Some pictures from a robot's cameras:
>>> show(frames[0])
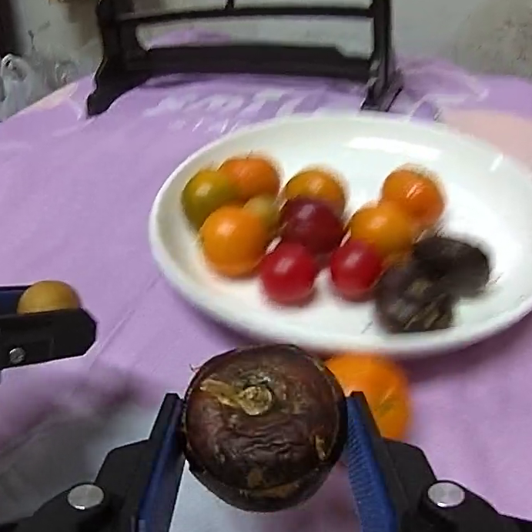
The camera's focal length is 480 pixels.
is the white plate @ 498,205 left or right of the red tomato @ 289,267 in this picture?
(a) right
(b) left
(a)

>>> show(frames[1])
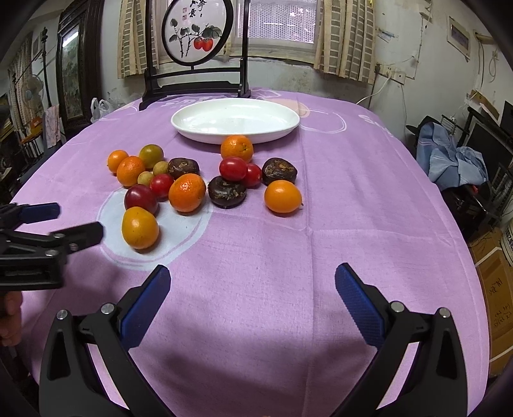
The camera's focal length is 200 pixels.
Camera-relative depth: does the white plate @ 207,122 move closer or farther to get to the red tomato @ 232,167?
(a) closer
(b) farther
(a)

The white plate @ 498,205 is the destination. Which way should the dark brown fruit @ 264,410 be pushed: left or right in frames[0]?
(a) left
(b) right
(b)

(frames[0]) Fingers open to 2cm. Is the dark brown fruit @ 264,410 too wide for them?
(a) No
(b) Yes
(b)

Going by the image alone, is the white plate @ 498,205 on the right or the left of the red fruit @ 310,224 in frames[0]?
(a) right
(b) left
(a)

